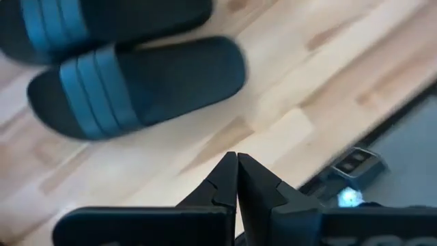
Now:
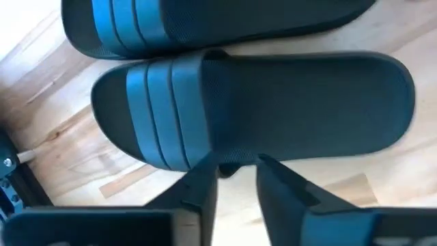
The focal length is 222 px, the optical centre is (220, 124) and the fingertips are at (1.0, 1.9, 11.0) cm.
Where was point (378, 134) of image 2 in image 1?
[232, 82]
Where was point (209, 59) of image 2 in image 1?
[121, 50]
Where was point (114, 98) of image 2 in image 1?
[50, 93]
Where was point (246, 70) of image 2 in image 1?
[147, 56]
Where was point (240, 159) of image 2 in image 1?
[155, 118]
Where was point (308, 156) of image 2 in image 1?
[197, 106]
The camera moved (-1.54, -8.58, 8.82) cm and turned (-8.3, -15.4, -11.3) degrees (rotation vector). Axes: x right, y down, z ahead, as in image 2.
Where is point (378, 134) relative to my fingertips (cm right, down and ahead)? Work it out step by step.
In image 1: (232, 82)
Lens distortion: small
Without the rotation = (232, 82) rotated by (8.3, 15.4, 11.3) degrees = (308, 54)
Shift in y = 54 - 134 = -80 px
Pixels from centre = 54 - 124 = -70 px
Depth = (focal length * move down - pixels from centre * move ahead) / shift = (222 * (-8.58) - (-70) * 8.82) / (-80) = (-1904.76 - (-617.4)) / (-80) = -1287.36 / (-80) = 16.1 cm
Right of the camera: about 11.7 cm
Down from the camera: about 0.7 cm
From the fingertips = (right, down, depth) - fingertips = (11.7, 0.7, 16.1) - (1.0, 1.9, 11.0) = (10.7, -1.2, 5.1) cm
Between the fingers? no
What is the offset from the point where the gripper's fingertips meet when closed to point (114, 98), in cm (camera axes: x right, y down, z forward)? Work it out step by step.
In image 1: (50, 93)
Lens distortion: small
Without the rotation = (50, 93) rotated by (8.3, 15.4, 11.3) degrees = (136, 42)
Shift in y = 42 - 98 = -56 px
Pixels from centre = 42 - 124 = -82 px
Depth = (focal length * move down - pixels from centre * move ahead) / shift = (222 * (-8.58) - (-82) * 8.82) / (-56) = (-1904.76 - (-723.24)) / (-56) = -1181.52 / (-56) = 21.1 cm
Right of the camera = (x - centre x) * depth / focal length = (114 - 220) * 21.1 / 222 = -10.1 cm
Down from the camera = (y - centre y) * depth / focal length = (98 - 124) * 21.1 / 222 = -2.5 cm
From the fingertips = (right, down, depth) - fingertips = (-10.1, -2.5, 21.1) - (1.0, 1.9, 11.0) = (-11.1, -4.4, 10.1) cm
Between the fingers? no
